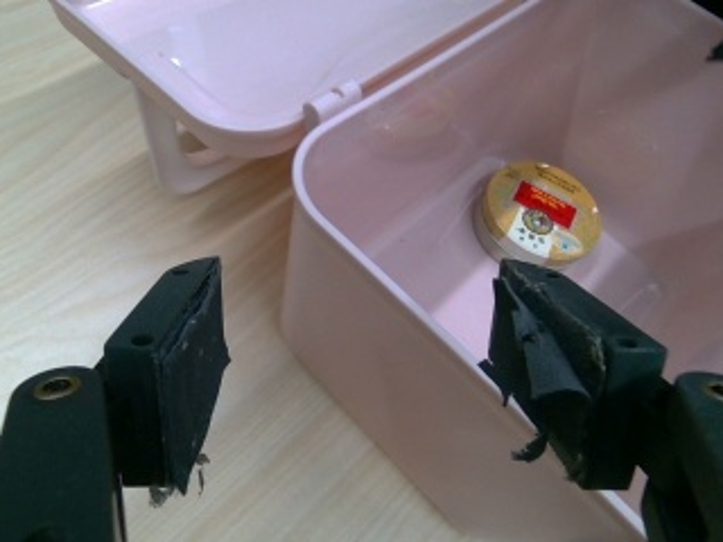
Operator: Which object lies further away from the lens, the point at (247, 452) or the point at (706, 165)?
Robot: point at (706, 165)
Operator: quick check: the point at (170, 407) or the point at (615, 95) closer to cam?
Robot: point at (170, 407)
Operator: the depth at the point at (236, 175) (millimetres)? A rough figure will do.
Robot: 294
